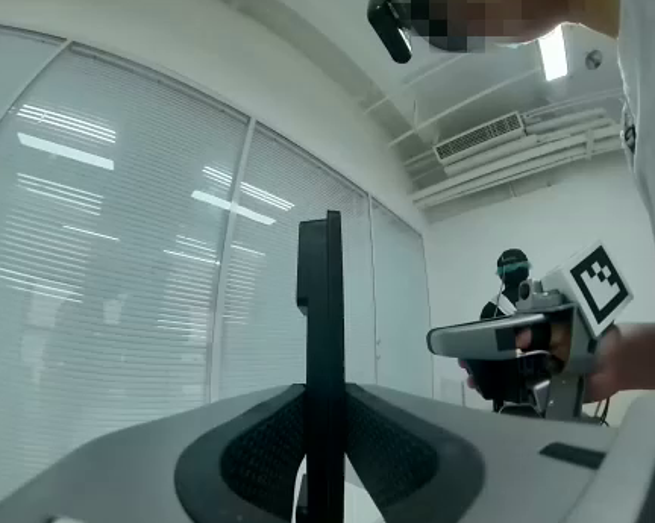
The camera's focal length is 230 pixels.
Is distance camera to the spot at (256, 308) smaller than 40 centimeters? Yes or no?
No.

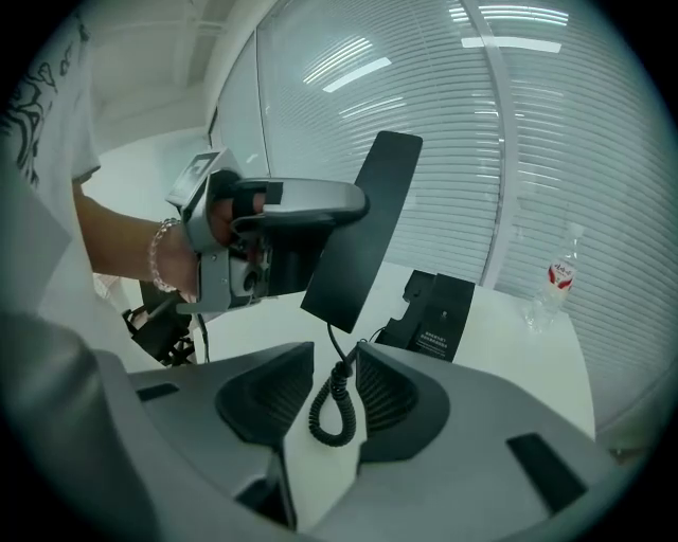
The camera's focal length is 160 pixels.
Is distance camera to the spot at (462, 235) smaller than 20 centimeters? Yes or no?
No.

